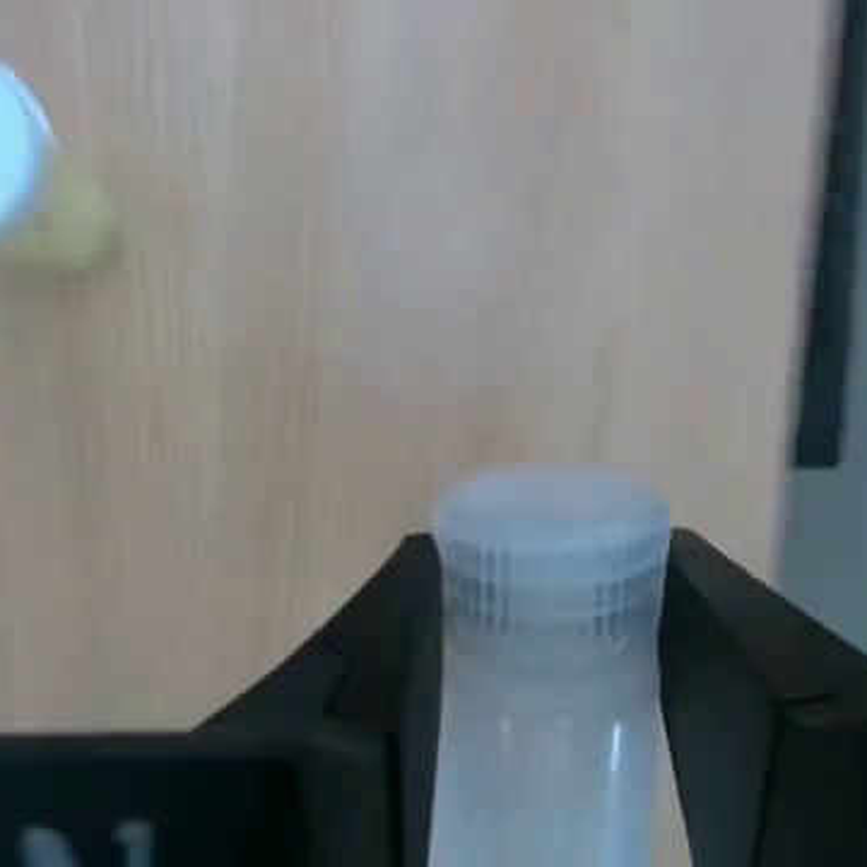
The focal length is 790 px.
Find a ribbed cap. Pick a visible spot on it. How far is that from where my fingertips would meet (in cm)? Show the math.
Where the fingertips would meet: at (524, 573), depth ≈ 10.9 cm
Ribbed cap: at (547, 533), depth ≈ 9.0 cm
Forward = object depth − fingertip depth = 9.0 − 10.9 = -1.9 cm
Right of the fingertips ≈ 0.1 cm
Down from the fingertips ≈ -0.8 cm
Distance = √(forward² + right² + down²) = √((-1.9)² + 0.1² + (-0.8)²) = 2.1 cm
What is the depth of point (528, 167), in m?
0.176
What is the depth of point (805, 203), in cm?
18.8
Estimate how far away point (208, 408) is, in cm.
16.9
